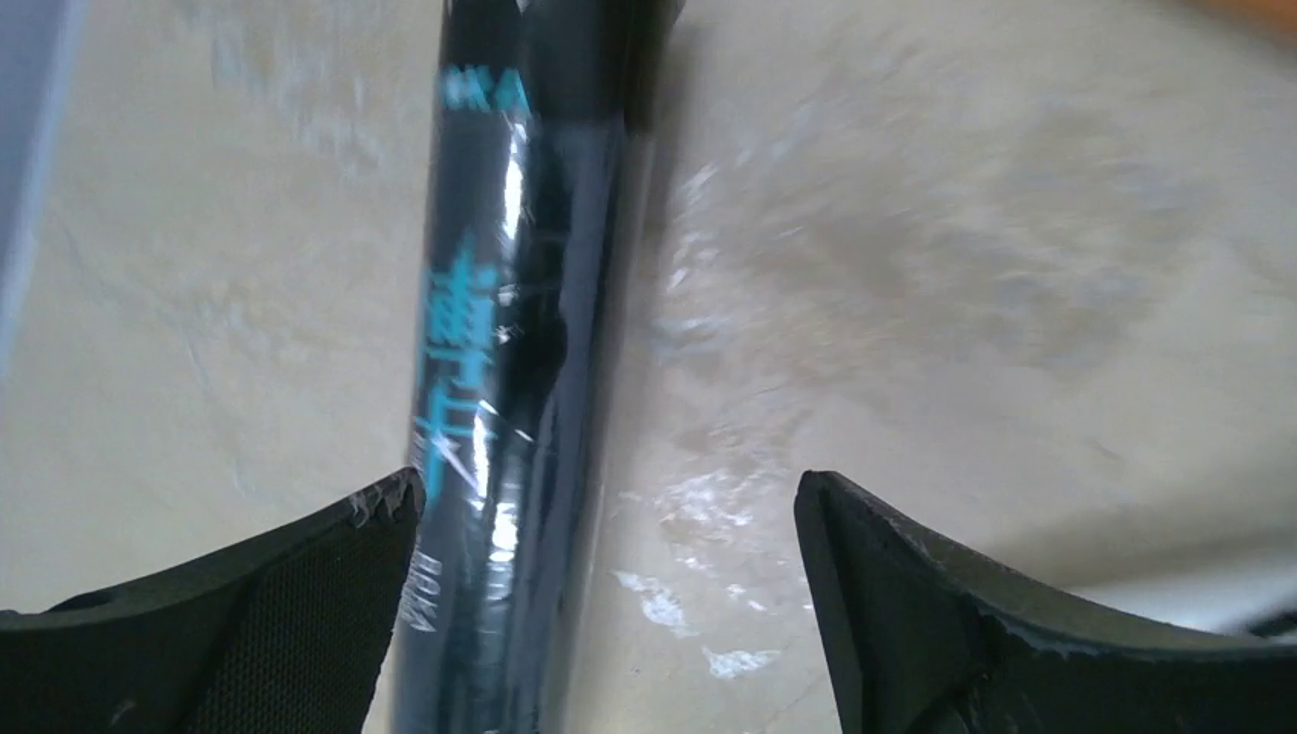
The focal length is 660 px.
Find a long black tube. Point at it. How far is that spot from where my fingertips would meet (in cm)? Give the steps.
Where the fingertips would meet: at (623, 484), depth ~ 14.8 cm
Long black tube: at (546, 60), depth ~ 16.5 cm
Ahead = object depth - fingertip depth = 16.5 - 14.8 = 1.7 cm
Right of the fingertips ~ -2.0 cm
Down from the fingertips ~ -10.4 cm
Distance = sqrt(ahead**2 + right**2 + down**2) = sqrt(1.7**2 + (-2.0)**2 + (-10.4)**2) = 10.7 cm
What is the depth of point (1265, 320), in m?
0.226
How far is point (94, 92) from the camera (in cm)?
24.6
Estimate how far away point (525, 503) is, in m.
0.192
